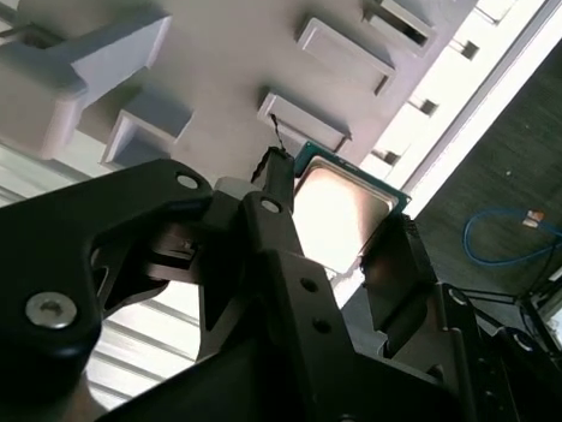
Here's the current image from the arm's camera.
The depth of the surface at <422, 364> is 4 inches.
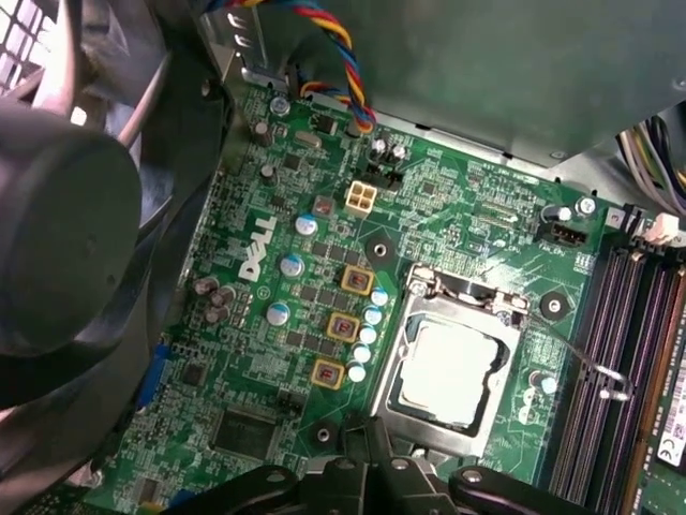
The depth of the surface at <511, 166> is 7 inches.
